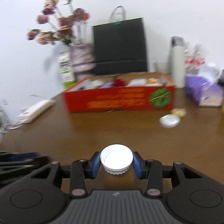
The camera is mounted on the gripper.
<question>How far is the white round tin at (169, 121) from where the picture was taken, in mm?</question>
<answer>269 millimetres</answer>
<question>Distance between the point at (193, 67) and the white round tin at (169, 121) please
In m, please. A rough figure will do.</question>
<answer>0.45 metres</answer>
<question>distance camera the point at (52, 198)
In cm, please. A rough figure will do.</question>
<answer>4 centimetres</answer>
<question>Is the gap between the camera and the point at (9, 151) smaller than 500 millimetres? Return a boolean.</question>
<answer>true</answer>
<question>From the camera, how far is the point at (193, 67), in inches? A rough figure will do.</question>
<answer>21 inches</answer>
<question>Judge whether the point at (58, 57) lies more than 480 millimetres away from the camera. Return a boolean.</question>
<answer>true</answer>
